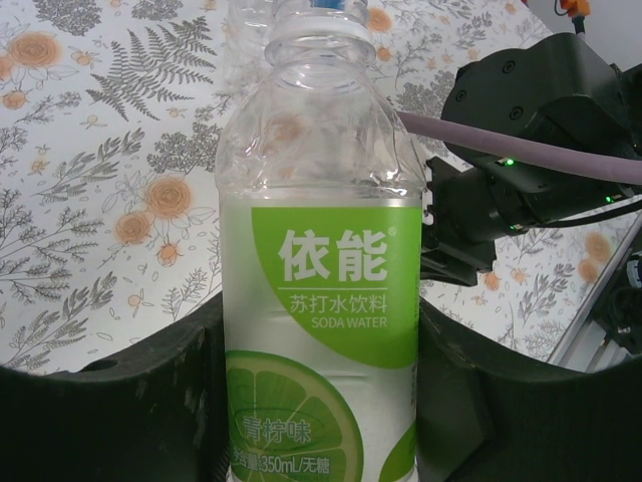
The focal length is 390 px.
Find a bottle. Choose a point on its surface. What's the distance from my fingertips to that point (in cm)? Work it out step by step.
Where the fingertips would meet: pixel (320, 291), depth ≈ 14.9 cm
Bottle: pixel (319, 173), depth ≈ 9.5 cm
Ahead = object depth − fingertip depth = 9.5 − 14.9 = -5.4 cm
Right of the fingertips ≈ -0.1 cm
Down from the fingertips ≈ -3.5 cm
Total distance = √(ahead² + right² + down²) = √((-5.4)² + (-0.1)² + (-3.5)²) = 6.4 cm
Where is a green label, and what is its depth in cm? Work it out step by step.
Pixel: (339, 265)
Opposite edges: (272, 287), (418, 287)
Size in pixels = 418 − 272 = 146 px
Actual size ≈ 3.8 cm
Distance from the camera = focal length × actual size ÷ size in pixels = 390 × 3.8 ÷ 146 = 10.2 cm
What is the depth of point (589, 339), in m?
0.44
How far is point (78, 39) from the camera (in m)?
0.39
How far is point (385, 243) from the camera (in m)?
0.09
